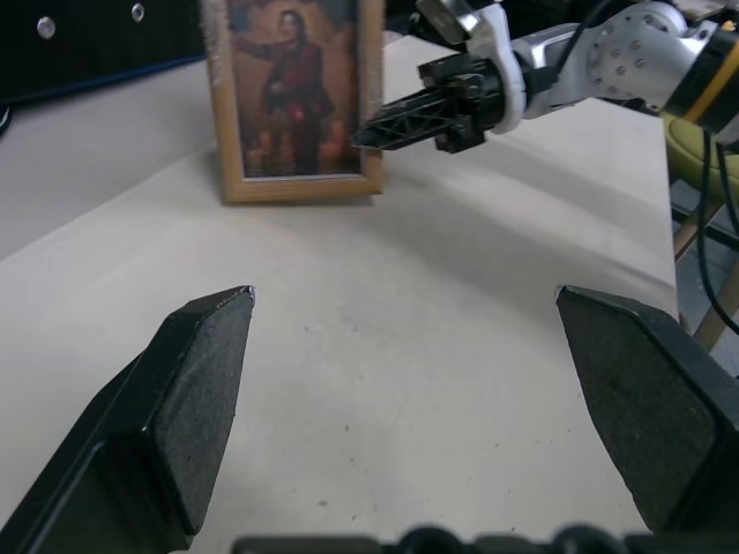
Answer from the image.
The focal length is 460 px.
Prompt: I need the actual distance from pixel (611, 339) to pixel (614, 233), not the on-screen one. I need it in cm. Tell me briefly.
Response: The direct distance between pixel (611, 339) and pixel (614, 233) works out to 34.0 centimetres.

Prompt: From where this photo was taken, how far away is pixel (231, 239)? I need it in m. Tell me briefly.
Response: Seen from the camera, pixel (231, 239) lies at a depth of 0.292 metres.

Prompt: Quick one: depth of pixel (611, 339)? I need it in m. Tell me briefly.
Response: The distance from the camera to pixel (611, 339) is 0.083 metres.

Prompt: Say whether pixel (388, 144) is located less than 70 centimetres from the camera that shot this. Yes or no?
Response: Yes

